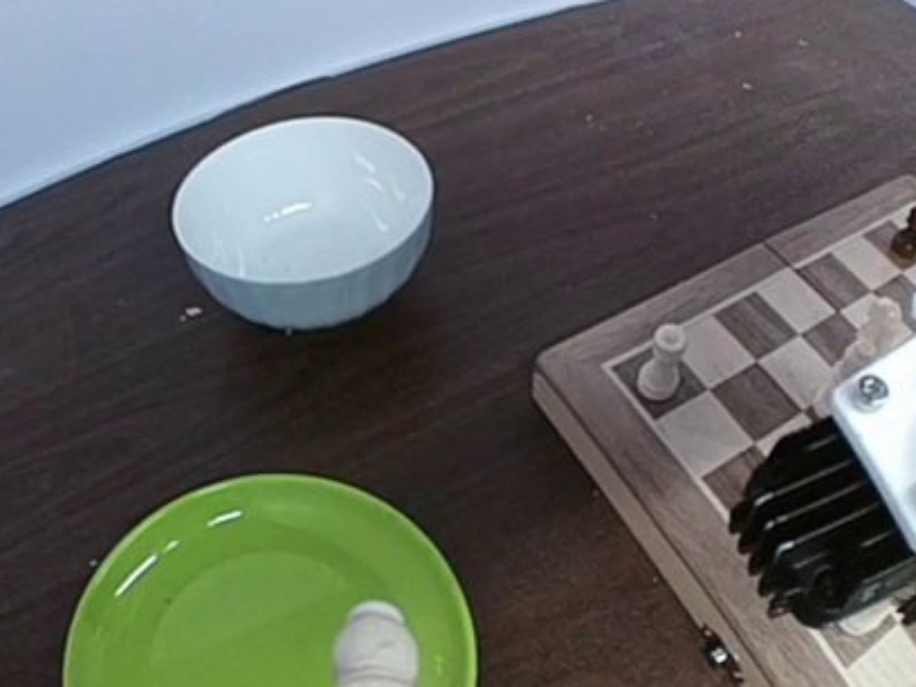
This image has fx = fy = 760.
Input: Along the viewing direction, how far away is the chequered wooden board seen at column 764, row 344?
Output: 30.2 centimeters
Input: the depth at the green plate seen at column 209, row 614?
Output: 27.3 centimeters
Input: I'd like to know the width of the white bowl seen at column 306, row 218.
Output: 11.6 centimeters
Input: What is the distance between the camera and the white pawn seen at column 658, row 378?
Output: 28.5 centimeters
